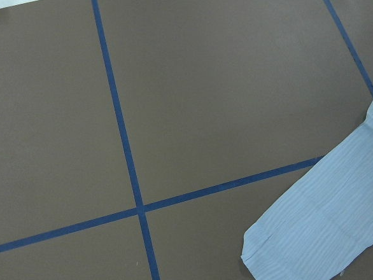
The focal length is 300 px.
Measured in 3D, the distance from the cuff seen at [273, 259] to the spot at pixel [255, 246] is 1.1 inches.
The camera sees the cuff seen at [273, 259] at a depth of 15.6 inches.
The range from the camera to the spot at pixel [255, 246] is 15.8 inches.
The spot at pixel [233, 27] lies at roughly 20.3 inches from the camera.
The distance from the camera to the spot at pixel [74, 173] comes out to 17.1 inches.
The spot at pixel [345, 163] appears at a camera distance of 17.3 inches.
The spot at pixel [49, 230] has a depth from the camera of 16.1 inches.
